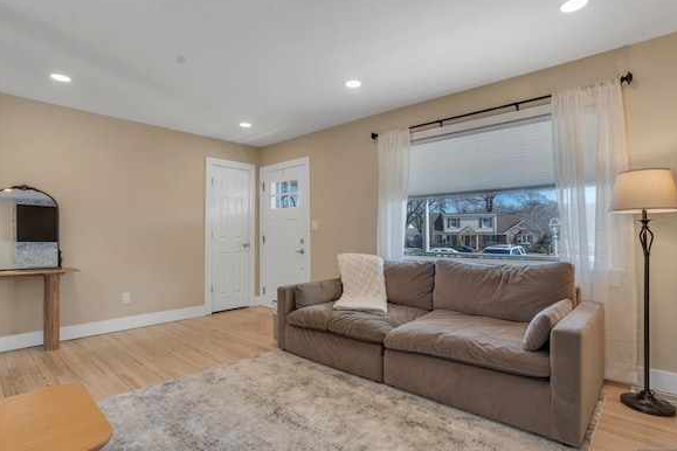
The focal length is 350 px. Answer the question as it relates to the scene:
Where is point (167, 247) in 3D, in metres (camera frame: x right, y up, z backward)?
(-2.17, -0.28, -4.39)

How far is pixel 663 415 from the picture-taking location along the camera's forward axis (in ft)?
6.84

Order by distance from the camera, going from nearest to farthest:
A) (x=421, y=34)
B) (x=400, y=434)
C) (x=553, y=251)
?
(x=400, y=434) < (x=421, y=34) < (x=553, y=251)

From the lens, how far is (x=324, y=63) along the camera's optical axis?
9.15 ft

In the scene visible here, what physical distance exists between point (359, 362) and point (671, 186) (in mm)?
2302

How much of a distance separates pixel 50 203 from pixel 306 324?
2.92 metres

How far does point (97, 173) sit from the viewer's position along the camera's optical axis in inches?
152

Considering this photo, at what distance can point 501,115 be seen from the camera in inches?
122

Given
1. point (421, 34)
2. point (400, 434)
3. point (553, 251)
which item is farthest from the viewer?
point (553, 251)

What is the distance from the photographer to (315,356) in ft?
9.68

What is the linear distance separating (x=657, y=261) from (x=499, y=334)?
128 cm

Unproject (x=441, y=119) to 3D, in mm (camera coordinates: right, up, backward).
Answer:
(1005, 1033, -3455)

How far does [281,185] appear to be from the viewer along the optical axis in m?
5.09

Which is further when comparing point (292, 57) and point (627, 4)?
point (292, 57)

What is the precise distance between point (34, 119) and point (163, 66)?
1773 millimetres

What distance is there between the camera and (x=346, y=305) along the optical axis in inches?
118

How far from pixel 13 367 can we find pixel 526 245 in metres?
4.47

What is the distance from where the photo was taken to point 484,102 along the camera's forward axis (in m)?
3.20

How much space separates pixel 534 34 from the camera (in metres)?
2.41

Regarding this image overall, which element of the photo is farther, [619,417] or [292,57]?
[292,57]

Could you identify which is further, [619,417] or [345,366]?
[345,366]

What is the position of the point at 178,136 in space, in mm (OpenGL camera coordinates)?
(-2083, 1158, -4522)

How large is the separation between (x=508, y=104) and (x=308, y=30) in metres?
1.82
